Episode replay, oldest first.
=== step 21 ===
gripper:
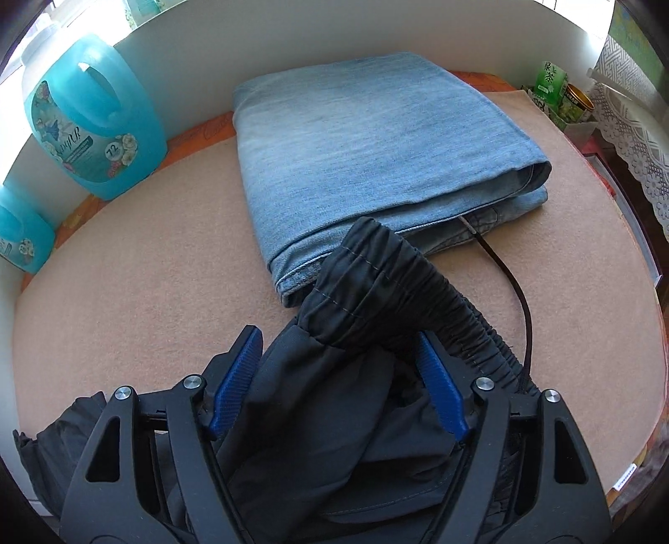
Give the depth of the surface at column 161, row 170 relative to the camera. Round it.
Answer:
about 10 inches
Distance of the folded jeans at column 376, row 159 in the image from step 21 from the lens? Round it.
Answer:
about 7 inches
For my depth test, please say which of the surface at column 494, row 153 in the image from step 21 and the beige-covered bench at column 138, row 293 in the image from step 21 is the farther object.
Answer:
the beige-covered bench at column 138, row 293 in the image from step 21
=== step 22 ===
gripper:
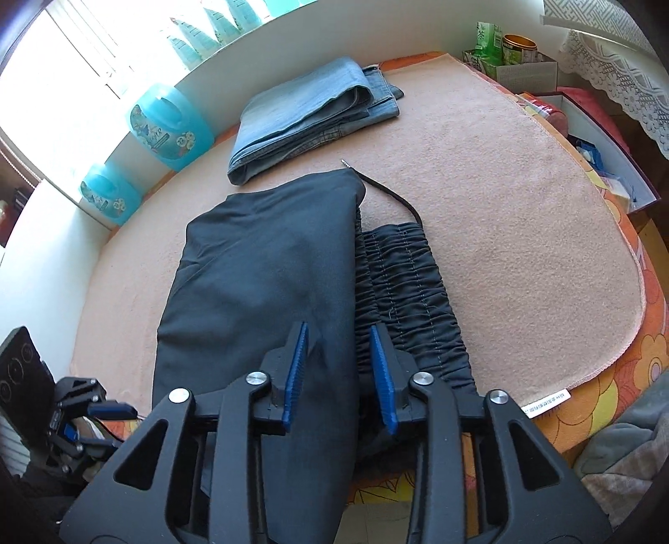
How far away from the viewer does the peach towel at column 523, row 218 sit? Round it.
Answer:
about 7 inches
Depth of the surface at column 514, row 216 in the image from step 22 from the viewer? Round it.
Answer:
about 7 inches
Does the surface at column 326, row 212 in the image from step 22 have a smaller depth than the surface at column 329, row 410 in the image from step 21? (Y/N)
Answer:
N
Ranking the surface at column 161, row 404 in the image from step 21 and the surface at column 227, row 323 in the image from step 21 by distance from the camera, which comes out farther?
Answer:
the surface at column 227, row 323 in the image from step 21
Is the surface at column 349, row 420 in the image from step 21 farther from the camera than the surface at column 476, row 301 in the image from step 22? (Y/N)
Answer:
N
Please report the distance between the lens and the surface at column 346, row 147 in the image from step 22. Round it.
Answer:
about 11 inches
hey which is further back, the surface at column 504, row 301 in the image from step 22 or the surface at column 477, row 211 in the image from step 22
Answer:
the surface at column 477, row 211 in the image from step 22
